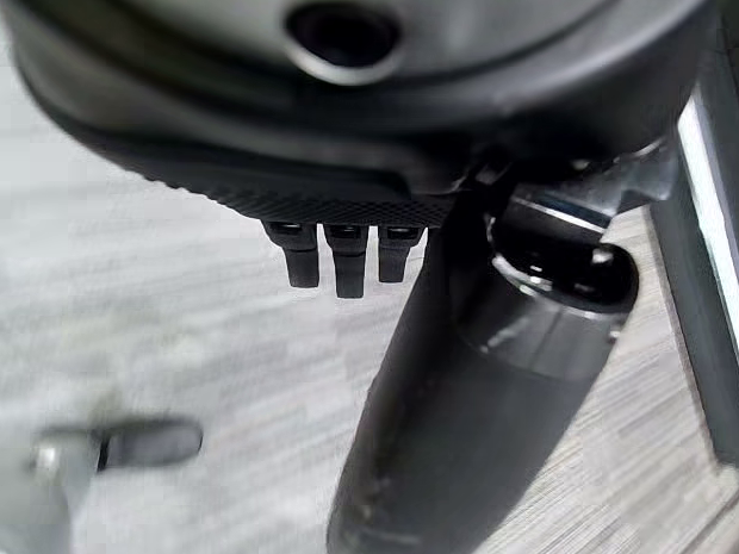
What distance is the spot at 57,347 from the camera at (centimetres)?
50.3
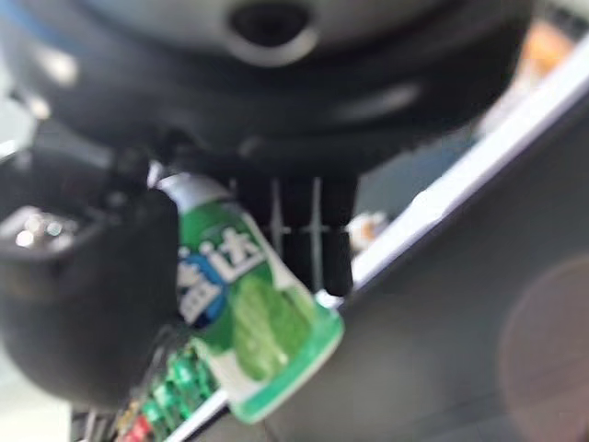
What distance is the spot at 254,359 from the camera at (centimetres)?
7.0
